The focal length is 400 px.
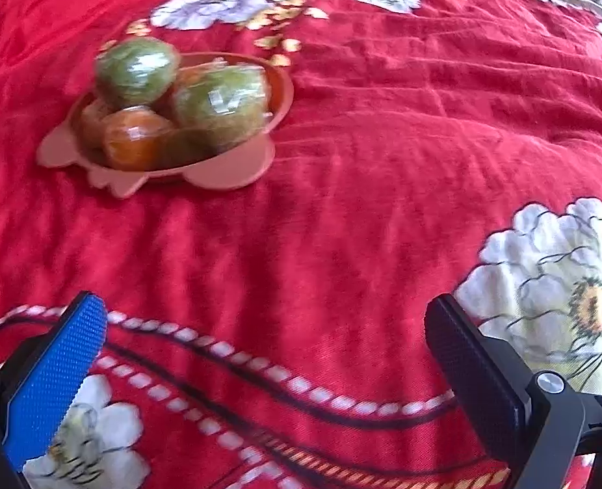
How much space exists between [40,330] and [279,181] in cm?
13.8

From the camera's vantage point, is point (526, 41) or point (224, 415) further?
point (526, 41)

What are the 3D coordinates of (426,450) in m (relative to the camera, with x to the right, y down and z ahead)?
(0.046, 0.076, 0.126)

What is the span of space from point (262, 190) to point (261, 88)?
0.053 meters

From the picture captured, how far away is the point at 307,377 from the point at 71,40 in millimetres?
429

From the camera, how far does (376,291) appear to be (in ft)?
0.524

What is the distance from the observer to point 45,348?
7.8cm

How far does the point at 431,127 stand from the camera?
0.726 feet

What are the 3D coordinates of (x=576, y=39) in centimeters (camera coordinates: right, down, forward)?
(31.0, -20.5, 31.7)

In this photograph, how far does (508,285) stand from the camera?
0.503 ft

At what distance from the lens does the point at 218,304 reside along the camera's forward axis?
16.4 cm

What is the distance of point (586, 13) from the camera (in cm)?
36.9

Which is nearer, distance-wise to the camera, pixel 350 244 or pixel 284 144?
pixel 350 244

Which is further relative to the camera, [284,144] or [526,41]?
[526,41]

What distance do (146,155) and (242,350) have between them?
124 mm

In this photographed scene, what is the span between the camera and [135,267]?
0.178 metres

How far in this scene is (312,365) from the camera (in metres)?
0.145

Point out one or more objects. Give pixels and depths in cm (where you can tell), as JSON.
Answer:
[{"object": "bowl", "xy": [165, 155], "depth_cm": 21.1}, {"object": "bedspread", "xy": [400, 162], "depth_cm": 19.7}, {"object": "fruits", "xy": [172, 103]}]
